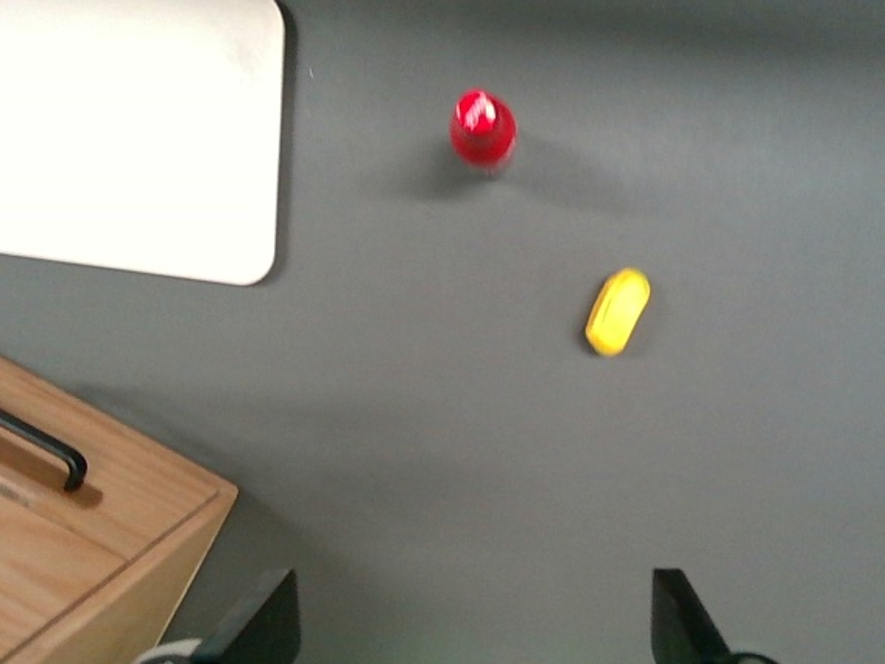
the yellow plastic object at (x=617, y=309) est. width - 4 cm
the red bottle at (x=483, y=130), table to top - 18 cm
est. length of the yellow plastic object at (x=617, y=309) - 8 cm
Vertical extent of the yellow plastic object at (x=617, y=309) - 5 cm
